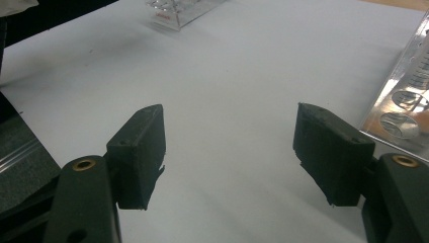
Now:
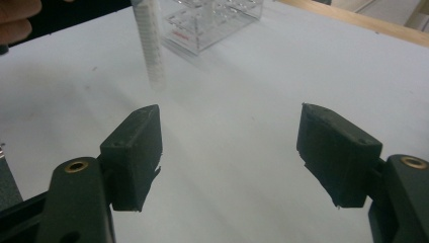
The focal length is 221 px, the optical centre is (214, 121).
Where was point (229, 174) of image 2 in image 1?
[208, 111]
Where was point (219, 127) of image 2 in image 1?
[199, 80]
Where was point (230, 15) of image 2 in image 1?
out of view
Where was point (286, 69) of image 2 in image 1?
[256, 33]
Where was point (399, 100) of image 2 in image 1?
[351, 45]
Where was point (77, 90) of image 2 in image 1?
[77, 68]
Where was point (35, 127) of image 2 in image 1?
[46, 97]
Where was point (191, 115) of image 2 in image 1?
[176, 75]
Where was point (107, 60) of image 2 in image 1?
[101, 43]
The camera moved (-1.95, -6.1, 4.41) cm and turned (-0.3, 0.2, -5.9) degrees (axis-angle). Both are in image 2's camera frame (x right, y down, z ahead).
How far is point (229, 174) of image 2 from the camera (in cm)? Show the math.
Same point in image 1: (208, 111)
Lens distortion: small
With the camera's turn undone = (208, 111) rotated by (0.3, -0.2, 5.9) degrees = (208, 109)
Disparity in y = 109 - 174 = -65 px
Pixels from centre = 109 - 121 = -12 px
Depth = (focal length * move down - pixels from centre * move ahead) / disparity = (221 * (-6.1) - (-12) * 4.41) / (-65) = (-1348.1 - (-52.92)) / (-65) = -1295.18 / (-65) = 19.9 cm
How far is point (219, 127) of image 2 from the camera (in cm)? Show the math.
Same point in image 1: (199, 80)
Lens distortion: small
With the camera's turn undone = (199, 80) rotated by (0.3, -0.2, 5.9) degrees = (203, 77)
Disparity in y = 77 - 127 = -50 px
Pixels from centre = 77 - 121 = -44 px
Depth = (focal length * move down - pixels from centre * move ahead) / disparity = (221 * (-6.1) - (-44) * 4.41) / (-50) = (-1348.1 - (-194.04)) / (-50) = -1154.06 / (-50) = 23.1 cm
